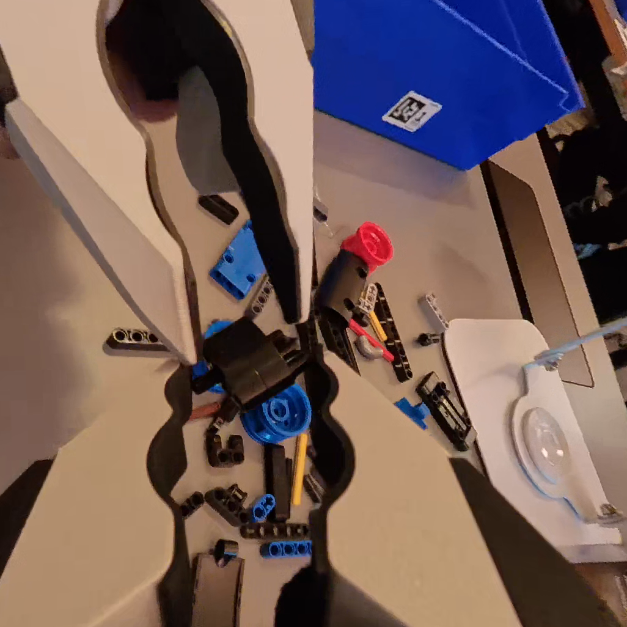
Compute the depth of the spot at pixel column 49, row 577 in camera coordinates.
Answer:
6.0 centimeters
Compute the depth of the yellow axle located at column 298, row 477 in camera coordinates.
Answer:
24.3 centimeters
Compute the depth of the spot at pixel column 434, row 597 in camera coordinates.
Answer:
6.4 centimeters
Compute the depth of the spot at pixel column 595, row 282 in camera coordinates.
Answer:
216.7 centimeters
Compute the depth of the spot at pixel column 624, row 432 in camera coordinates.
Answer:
55.2 centimeters
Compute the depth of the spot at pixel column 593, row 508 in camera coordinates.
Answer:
42.3 centimeters
